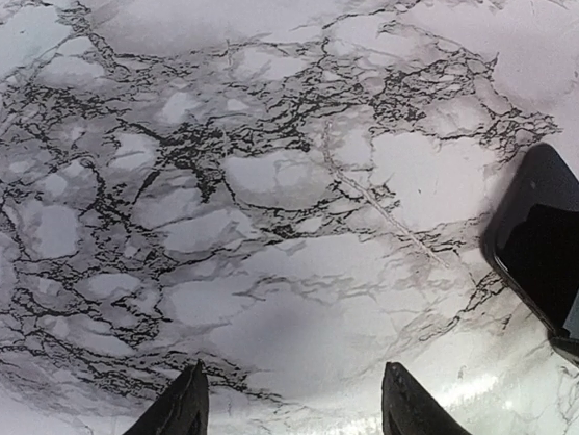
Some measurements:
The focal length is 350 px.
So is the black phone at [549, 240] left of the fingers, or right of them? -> Easy: right.
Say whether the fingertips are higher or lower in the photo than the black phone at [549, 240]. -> In the photo, the fingertips appear lower than the black phone at [549, 240].
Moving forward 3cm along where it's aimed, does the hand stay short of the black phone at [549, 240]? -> Yes.
